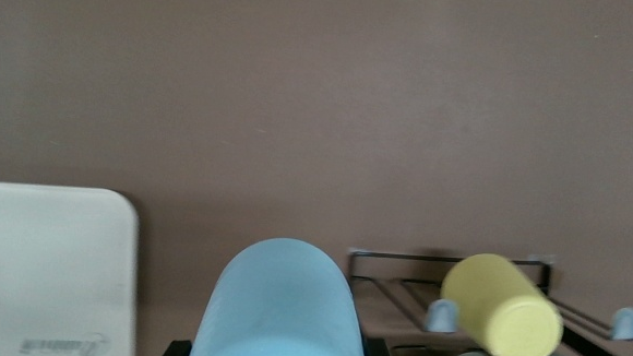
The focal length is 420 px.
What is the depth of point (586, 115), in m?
0.47
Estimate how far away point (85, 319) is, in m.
0.44
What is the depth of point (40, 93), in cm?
42.0
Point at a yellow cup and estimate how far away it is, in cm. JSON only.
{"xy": [504, 312], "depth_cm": 32.5}
